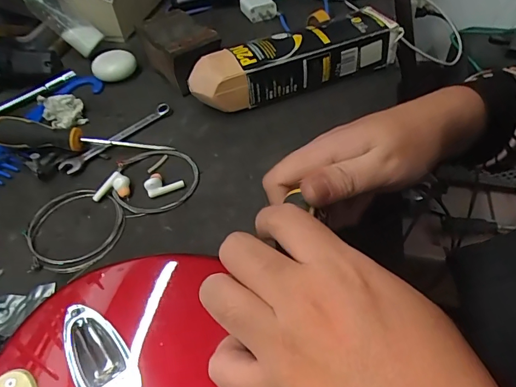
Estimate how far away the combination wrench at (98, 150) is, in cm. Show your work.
Edges: (58, 170), (169, 105)
Real span parallel to the image plane ≈ 13.7 cm
Apparent span = √((169 - 58)² + (170 - 105)²) = 129 px
Focal length ≈ 410 px
Depth = focal length · real span / apparent span = 410 · 13.7 / 129 = 43.5 cm
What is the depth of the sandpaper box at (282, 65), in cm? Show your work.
Edges: (190, 93), (401, 29)
Real span parallel to the image plane ≈ 25.4 cm
Apparent span = √((401 - 190)² + (93 - 29)²) = 220 px
Depth = focal length · real span / apparent span = 410 · 25.4 / 220 = 47.3 cm
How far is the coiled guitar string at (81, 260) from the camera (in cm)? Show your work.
Edges: (24, 232), (122, 232)
Real span parallel to the image plane ≈ 8.6 cm
Apparent span = 122 - 24 = 98 px
Depth = focal length · real span / apparent span = 410 · 8.6 / 98 = 36.0 cm
